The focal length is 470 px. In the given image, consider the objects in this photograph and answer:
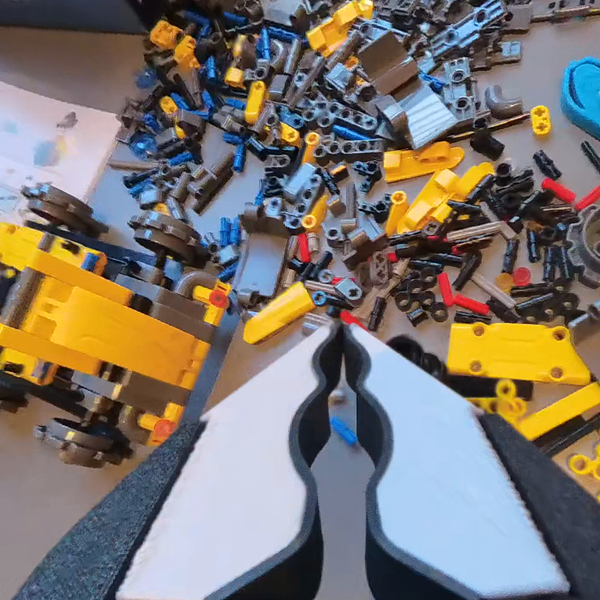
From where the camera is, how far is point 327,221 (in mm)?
254

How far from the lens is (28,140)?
36.4 cm

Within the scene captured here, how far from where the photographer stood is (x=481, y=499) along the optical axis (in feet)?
0.23

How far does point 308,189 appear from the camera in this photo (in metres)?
0.26

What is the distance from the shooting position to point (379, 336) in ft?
0.73

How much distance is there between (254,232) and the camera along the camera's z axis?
0.26 m
